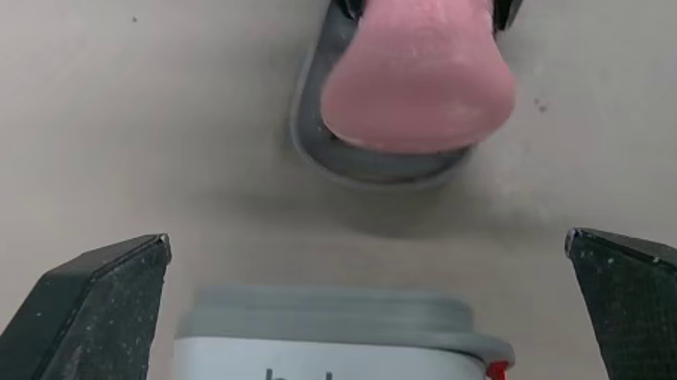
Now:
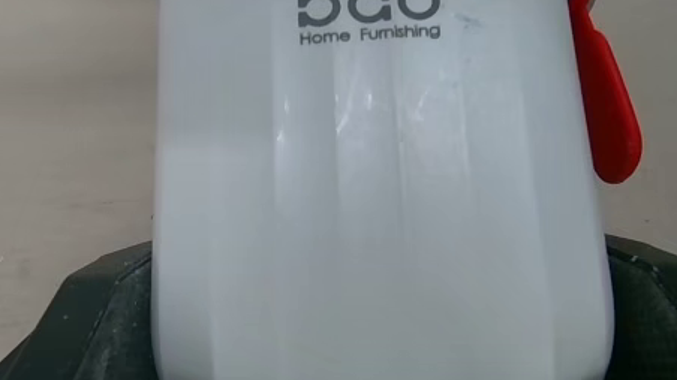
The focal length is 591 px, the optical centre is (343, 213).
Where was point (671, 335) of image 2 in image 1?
on the gripper
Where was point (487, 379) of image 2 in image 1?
out of view
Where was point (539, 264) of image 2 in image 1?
out of view
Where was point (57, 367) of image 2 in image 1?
on the gripper
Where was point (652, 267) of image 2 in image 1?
on the gripper
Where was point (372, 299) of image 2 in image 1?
out of view
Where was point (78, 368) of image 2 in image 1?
on the gripper
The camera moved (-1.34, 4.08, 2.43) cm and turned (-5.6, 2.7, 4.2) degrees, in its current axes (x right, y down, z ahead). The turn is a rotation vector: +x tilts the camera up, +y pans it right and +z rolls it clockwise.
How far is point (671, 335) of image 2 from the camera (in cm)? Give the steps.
Same point in image 1: it moves with the camera, so can't triangulate
Depth ≈ 6.9 cm
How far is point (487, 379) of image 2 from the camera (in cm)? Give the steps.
Same point in image 1: out of view, so can't triangulate
Depth ≈ 6.6 cm
